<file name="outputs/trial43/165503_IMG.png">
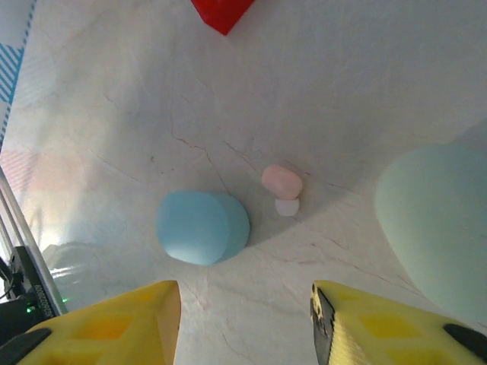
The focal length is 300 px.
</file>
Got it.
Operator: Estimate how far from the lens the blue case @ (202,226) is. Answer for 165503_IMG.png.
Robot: Measured from the camera, the blue case @ (202,226) is 16.0 cm away.
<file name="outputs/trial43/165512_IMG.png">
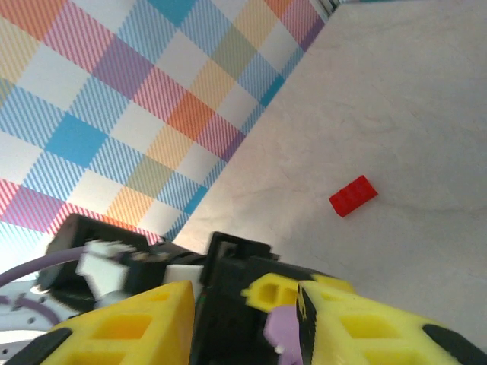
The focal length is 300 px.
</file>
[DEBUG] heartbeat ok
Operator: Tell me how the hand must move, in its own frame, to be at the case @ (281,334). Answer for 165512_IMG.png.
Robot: The arm brings its fingertips to the case @ (281,334) by translating the gripper 1.5 cm right, 3.0 cm down and 0.9 cm forward.
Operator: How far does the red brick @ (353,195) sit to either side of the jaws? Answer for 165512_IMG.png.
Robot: The TCP must translate sideways to align with the red brick @ (353,195), by 16.5 cm right.
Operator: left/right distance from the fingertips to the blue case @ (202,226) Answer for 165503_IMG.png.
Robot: I need to move sideways to line up with the blue case @ (202,226), and the move is 2.2 cm left.
